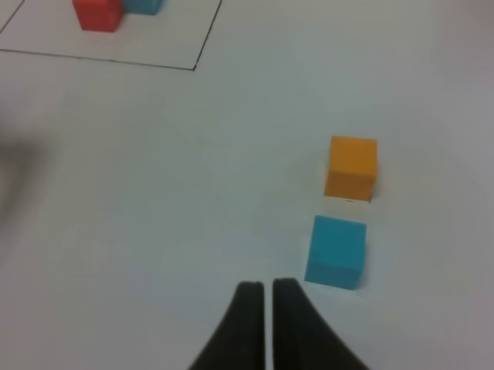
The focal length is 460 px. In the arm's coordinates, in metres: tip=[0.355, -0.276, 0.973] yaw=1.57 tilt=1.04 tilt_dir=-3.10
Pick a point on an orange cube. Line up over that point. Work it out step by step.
Orange cube: at (352, 173)
Going straight down, the gripper lands: below the picture
Offset right in the picture ≈ 0.073 m
Offset up in the picture ≈ 0.199 m
Picture right, in the arm's axes = (cos(yaw), sin(yaw)) = (cos(1.57), sin(1.57)) = (0.001, 1.000)
Picture up, in the arm's axes = (-sin(yaw), cos(yaw)) = (-1.000, 0.001)
Move = offset right * picture right + offset up * picture up = 0.073 * (0.001, 1.000) + 0.199 * (-1.000, 0.001) = (-0.199, 0.073) m
New position = tip + move = (0.355, -0.276) + (-0.199, 0.073) = (0.156, -0.203) m
Distance to move = sqrt((-0.199)^2 + 0.073^2) = 0.212 m
Lined up before the move (within 0.02 m)? 0.212 >= 0.02, so no
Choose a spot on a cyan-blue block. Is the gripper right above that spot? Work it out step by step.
Cyan-blue block: at (336, 254)
Going straight down, the gripper lands: below the picture
Offset right in the picture ≈ 0.051 m
Offset up in the picture ≈ 0.123 m
Picture right, in the arm's axes = (cos(yaw), sin(yaw)) = (cos(1.57), sin(1.57)) = (0.001, 1.000)
Picture up, in the arm's axes = (-sin(yaw), cos(yaw)) = (-1.000, 0.001)
Move = offset right * picture right + offset up * picture up = 0.051 * (0.001, 1.000) + 0.123 * (-1.000, 0.001) = (-0.123, 0.051) m
New position = tip + move = (0.355, -0.276) + (-0.123, 0.051) = (0.232, -0.225) m
Distance to move = sqrt((-0.123)^2 + 0.051^2) = 0.133 m
Lined up (within 0.02 m)? 0.133 >= 0.02, so no
